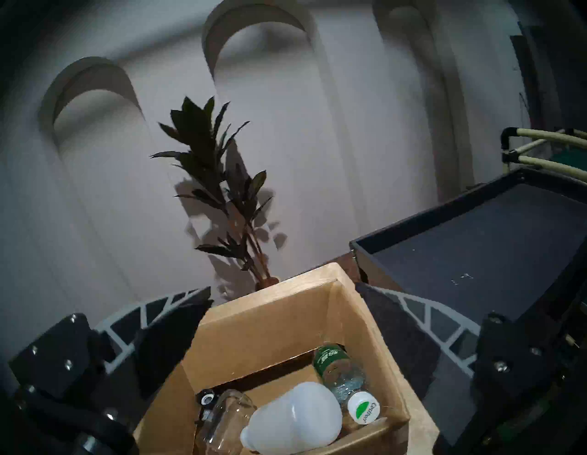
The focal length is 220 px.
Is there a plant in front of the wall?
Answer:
Yes, a leafy plant stands against the wall.
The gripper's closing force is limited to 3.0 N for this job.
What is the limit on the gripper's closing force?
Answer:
3.0 N
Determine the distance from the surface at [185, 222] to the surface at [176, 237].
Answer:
0.16 meters
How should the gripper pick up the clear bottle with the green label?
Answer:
Grip it gently around its body so it doesn't crush.
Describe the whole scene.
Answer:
An open tan box holding several bottles and containers sits between the dark gripper fingers. Behind it are a leafy plant and a pale wall with arched recesses. A dark, shallow tray-like surface is on the right.
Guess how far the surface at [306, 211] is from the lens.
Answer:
2.10 meters
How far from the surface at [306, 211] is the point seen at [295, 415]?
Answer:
1.90 meters
